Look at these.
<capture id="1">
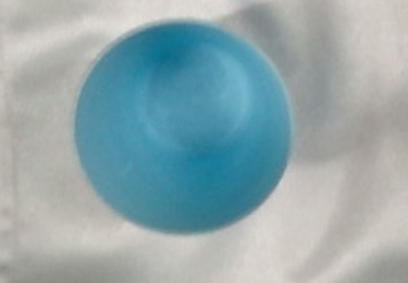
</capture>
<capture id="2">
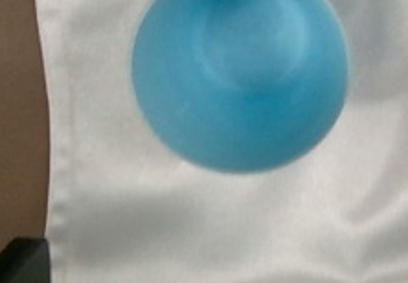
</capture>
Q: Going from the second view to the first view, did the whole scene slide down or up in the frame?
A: Down
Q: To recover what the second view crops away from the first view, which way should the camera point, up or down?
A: Up
